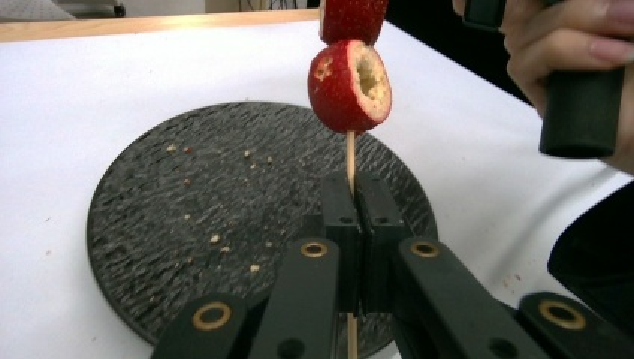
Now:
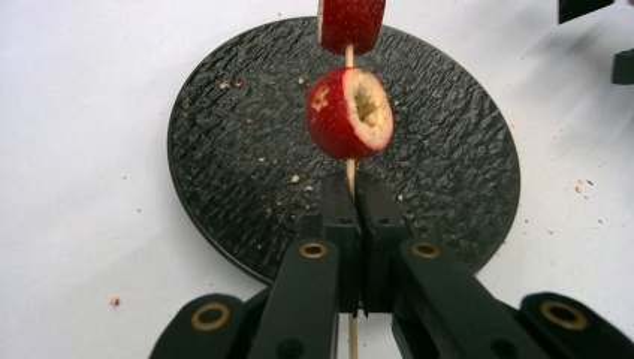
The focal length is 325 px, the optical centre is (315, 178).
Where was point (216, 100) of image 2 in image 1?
[159, 160]
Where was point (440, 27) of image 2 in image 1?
[390, 125]
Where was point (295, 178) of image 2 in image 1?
[215, 238]
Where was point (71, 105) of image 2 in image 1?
[24, 149]
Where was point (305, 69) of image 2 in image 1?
[254, 144]
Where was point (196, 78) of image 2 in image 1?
[146, 138]
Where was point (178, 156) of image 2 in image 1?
[101, 203]
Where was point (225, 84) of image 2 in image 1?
[173, 147]
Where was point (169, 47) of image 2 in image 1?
[138, 113]
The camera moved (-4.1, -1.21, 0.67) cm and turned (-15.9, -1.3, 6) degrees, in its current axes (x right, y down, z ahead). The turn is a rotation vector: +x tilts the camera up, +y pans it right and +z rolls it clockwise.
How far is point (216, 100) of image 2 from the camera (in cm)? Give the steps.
Match in image 1: (159, 160)
Lens distortion: small
Corrected for the turn = (159, 160) rotated by (15.9, 1.3, -6) degrees = (155, 84)
Disparity in x = 155 − 216 = -61 px
Pixels from centre = 155 − 315 = -160 px
Depth = (focal length × move right − pixels from centre × move ahead) / disparity = (325 × (-4.1) − (-160) × 0.67) / (-61) = (-1332.5 − (-107.2)) / (-61) = -1225.3 / (-61) = 20.1 cm
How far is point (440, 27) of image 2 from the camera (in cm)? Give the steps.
Match in image 1: (390, 125)
Lens distortion: small
Corrected for the turn = (390, 125) rotated by (15.9, 1.3, -6) degrees = (394, 16)
Disparity in x = 394 − 440 = -46 px
Pixels from centre = 394 − 315 = 79 px
Depth = (focal length × move right − pixels from centre × move ahead) / disparity = (325 × (-4.1) − 79 × 0.67) / (-46) = (-1332.5 − 52.93) / (-46) = -1385.43 / (-46) = 30.1 cm
